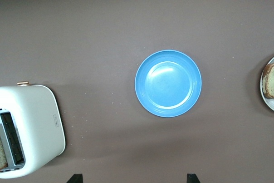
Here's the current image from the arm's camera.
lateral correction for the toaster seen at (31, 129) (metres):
0.265 left
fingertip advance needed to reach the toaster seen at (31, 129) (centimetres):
25.4
